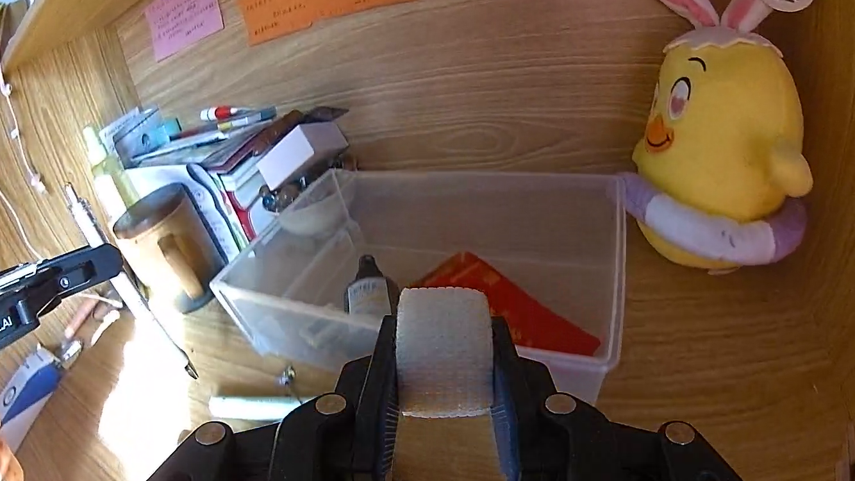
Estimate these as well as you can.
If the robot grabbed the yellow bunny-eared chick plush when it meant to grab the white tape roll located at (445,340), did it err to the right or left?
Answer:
right
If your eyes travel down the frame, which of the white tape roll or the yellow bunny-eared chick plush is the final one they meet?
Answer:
the white tape roll
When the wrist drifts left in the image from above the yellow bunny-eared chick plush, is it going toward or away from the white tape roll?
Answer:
toward
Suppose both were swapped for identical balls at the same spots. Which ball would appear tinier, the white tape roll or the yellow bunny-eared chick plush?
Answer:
the yellow bunny-eared chick plush
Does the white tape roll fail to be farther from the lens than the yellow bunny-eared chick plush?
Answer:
yes
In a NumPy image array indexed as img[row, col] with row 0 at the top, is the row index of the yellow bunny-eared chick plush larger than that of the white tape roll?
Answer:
no
